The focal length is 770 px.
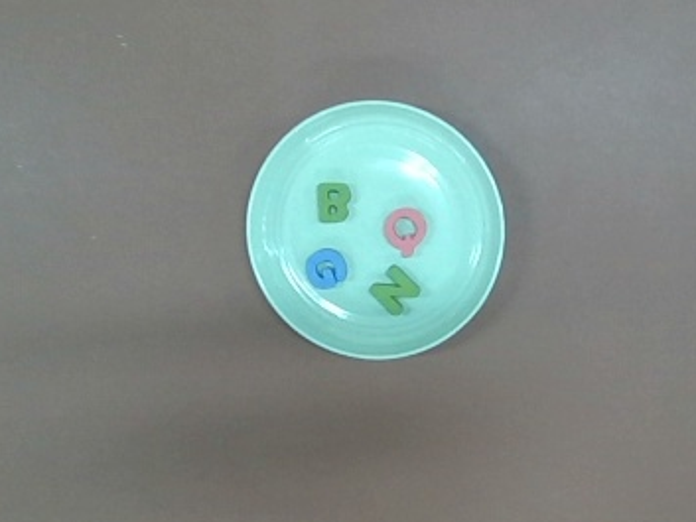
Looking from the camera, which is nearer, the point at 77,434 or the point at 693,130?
the point at 693,130

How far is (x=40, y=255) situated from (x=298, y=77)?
256 mm

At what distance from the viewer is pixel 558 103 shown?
1.909 ft

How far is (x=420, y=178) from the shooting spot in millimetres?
602

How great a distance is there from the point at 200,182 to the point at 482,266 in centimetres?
23.4

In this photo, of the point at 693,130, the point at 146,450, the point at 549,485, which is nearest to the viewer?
the point at 693,130

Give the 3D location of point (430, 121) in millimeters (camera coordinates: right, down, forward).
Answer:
(64, -105, 579)

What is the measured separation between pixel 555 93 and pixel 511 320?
181 millimetres

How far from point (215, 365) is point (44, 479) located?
18.3cm

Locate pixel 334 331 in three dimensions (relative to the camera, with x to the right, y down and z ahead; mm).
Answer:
(-9, 57, 612)

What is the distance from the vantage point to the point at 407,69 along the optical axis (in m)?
0.599

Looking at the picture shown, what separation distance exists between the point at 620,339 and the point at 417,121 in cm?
23.7

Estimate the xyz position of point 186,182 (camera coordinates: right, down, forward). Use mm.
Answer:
(-126, -62, 635)

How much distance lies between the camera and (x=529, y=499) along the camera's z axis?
0.615 m

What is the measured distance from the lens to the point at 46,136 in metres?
0.649

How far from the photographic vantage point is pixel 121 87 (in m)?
0.635

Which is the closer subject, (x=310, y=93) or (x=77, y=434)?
(x=310, y=93)

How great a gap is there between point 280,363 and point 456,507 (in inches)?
7.46

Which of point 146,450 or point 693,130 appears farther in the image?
point 146,450

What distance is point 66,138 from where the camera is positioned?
0.646 meters

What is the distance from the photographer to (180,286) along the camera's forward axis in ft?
2.113

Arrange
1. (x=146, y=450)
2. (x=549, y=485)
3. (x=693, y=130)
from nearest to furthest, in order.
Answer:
(x=693, y=130) < (x=549, y=485) < (x=146, y=450)

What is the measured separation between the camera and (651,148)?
57.4 cm
